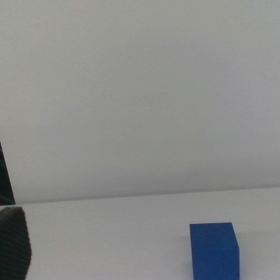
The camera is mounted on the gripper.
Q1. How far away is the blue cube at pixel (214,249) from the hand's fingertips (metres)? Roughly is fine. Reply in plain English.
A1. About 0.26 m straight-line.

